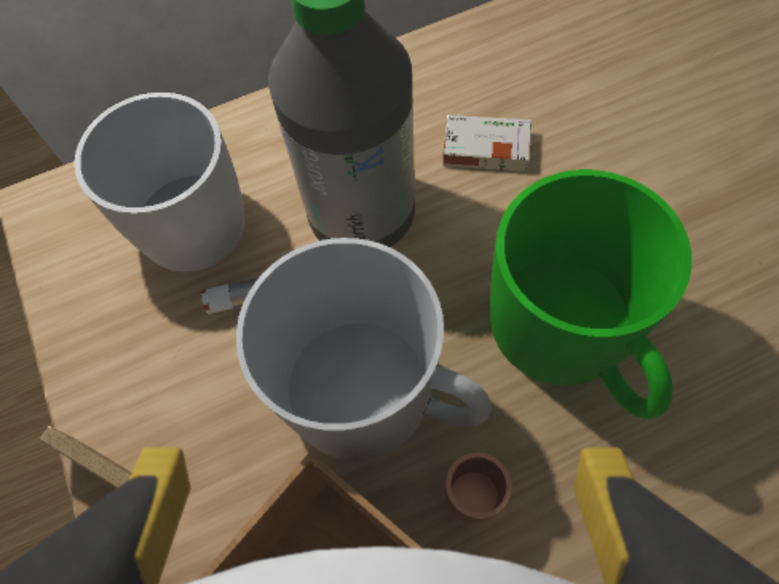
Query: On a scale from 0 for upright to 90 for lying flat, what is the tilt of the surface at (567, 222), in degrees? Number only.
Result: 3
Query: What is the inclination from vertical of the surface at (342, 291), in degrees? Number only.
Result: 4
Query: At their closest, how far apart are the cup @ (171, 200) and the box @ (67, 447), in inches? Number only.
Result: 4.2
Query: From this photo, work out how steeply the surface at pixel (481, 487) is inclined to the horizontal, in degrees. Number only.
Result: 1
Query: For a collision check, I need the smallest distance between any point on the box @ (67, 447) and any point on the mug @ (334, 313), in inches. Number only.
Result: 3.0
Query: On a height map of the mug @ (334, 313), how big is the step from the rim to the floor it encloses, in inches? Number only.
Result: 3.2
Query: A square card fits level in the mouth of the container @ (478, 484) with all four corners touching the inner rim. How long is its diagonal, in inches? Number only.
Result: 1.0
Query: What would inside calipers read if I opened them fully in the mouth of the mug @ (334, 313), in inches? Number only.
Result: 3.3
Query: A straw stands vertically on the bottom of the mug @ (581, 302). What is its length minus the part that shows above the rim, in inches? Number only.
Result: 3.0
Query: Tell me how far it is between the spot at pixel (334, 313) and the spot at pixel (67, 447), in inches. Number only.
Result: 5.9
